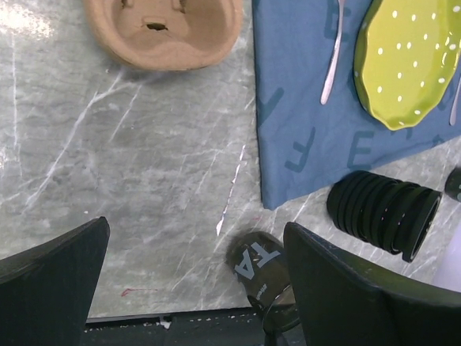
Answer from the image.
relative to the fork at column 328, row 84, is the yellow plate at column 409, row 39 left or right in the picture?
right
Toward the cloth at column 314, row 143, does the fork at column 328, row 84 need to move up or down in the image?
down
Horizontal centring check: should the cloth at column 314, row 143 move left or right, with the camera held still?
left
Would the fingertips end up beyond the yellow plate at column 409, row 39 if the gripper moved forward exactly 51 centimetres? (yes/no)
Yes.
